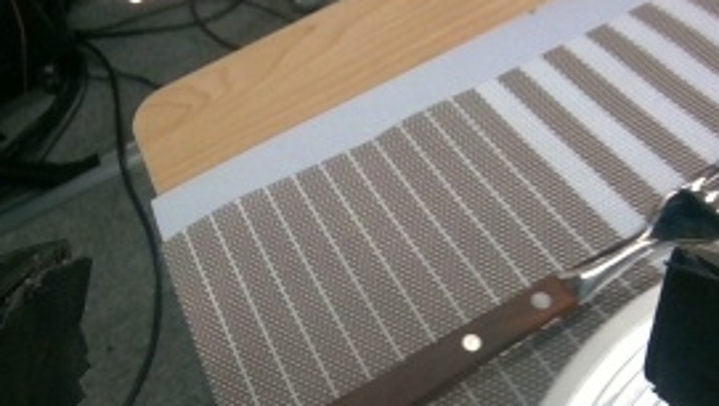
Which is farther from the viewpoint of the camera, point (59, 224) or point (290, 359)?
point (59, 224)

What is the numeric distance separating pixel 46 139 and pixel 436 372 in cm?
124.6

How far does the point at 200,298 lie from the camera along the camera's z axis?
8.55 inches

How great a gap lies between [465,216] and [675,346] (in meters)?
0.135

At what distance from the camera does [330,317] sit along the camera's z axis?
20.5cm

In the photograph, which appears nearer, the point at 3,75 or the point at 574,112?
the point at 574,112

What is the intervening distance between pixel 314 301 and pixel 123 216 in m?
0.952

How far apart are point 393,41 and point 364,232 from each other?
0.134 metres

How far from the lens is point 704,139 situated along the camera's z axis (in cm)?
22.6

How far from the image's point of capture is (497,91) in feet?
0.839

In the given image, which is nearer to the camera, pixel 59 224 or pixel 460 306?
pixel 460 306

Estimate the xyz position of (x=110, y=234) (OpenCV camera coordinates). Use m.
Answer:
(-0.466, 0.059, 1.039)

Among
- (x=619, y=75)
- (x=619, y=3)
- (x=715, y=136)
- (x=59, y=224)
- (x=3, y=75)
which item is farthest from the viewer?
(x=3, y=75)

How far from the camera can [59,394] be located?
3.02 inches

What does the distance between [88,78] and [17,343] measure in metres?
1.396

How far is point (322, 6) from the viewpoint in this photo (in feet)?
4.258

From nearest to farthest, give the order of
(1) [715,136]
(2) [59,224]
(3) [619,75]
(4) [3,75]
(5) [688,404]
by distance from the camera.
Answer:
1. (5) [688,404]
2. (1) [715,136]
3. (3) [619,75]
4. (2) [59,224]
5. (4) [3,75]

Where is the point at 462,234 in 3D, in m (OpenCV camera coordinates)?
(0.038, 0.012, 0.217)

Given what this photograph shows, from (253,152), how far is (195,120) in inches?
2.72

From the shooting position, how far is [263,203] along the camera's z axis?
23.8 centimetres

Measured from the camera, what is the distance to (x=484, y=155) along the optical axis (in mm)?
236

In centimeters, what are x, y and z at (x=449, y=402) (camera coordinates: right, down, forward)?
(2.9, 6.4, 18.3)

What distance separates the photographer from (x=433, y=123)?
9.85 inches
